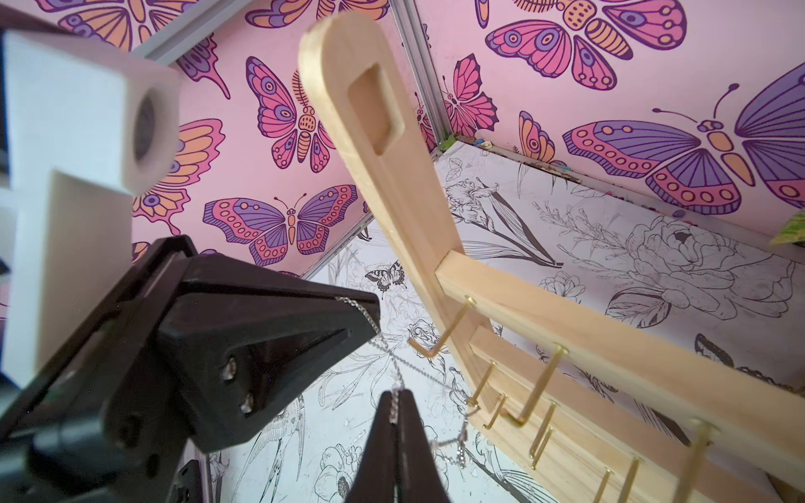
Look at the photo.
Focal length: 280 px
| the gold hook at pixel (437, 348) fingertip range | 6.2cm |
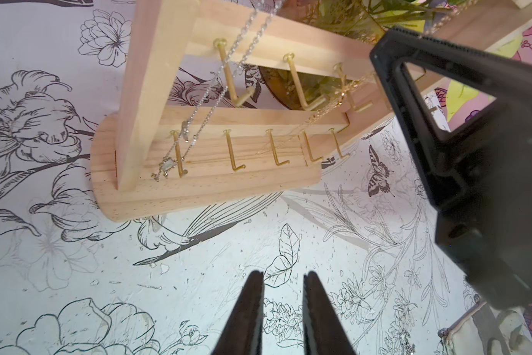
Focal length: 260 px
| the flower at pixel (105, 31) fingertip range | 29.6cm |
